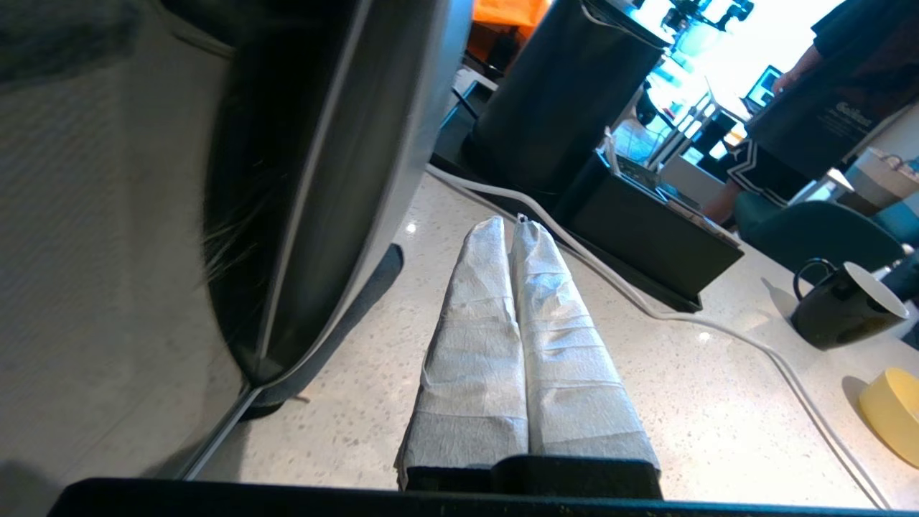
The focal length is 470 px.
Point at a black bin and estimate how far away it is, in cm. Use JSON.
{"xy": [561, 93], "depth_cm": 44.8}
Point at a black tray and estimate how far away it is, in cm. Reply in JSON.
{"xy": [645, 237], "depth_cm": 47.9}
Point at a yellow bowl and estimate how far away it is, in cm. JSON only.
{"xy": [894, 412], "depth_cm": 51.0}
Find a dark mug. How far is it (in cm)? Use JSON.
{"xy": [840, 301], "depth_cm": 57.2}
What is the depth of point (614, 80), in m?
0.431
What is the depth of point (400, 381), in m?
0.308
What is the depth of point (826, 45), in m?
1.484
